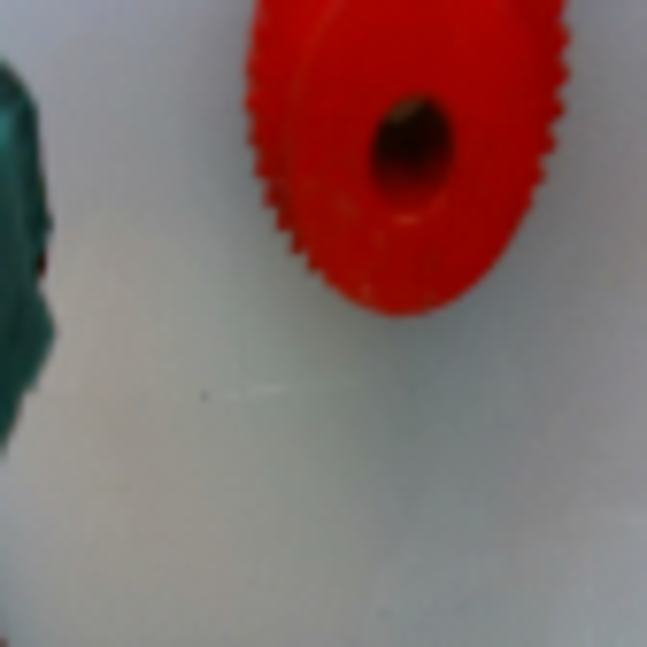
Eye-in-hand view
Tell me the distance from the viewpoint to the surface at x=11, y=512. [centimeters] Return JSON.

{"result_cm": 37.8}

